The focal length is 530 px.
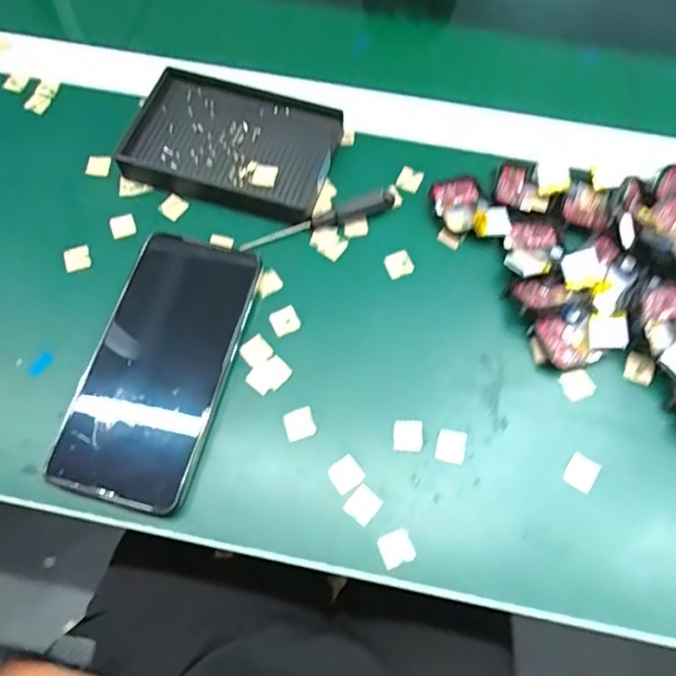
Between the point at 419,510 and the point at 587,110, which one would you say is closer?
the point at 419,510

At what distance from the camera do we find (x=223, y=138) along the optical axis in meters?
0.375

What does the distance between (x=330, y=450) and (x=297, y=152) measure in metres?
0.206

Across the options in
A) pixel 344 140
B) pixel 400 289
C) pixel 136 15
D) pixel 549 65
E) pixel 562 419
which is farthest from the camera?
pixel 549 65

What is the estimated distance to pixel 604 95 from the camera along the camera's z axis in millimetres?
1289

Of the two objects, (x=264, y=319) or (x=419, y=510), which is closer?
(x=419, y=510)

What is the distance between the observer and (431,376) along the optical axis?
325 mm

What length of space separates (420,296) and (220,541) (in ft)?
0.626

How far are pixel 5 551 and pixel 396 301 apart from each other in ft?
3.172

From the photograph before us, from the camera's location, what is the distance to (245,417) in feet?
1.028

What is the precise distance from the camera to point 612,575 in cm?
28.2

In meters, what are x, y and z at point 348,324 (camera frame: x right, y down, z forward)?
(0.007, -0.008, 0.336)

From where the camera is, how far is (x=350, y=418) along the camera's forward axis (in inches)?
12.31

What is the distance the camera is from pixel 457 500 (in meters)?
0.298

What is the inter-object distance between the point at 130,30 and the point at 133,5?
1.76 inches

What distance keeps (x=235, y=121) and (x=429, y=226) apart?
0.516 ft

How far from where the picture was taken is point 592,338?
12.83 inches

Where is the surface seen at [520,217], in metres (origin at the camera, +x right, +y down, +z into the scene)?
(0.124, -0.082, 0.361)

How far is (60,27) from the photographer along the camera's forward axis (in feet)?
3.048

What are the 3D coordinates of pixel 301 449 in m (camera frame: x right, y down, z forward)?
(-0.021, 0.064, 0.307)

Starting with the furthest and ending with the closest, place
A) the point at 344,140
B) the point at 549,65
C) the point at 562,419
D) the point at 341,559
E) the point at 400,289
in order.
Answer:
1. the point at 549,65
2. the point at 344,140
3. the point at 400,289
4. the point at 562,419
5. the point at 341,559

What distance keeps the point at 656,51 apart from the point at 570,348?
1.258m

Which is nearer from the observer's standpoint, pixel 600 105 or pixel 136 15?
pixel 136 15
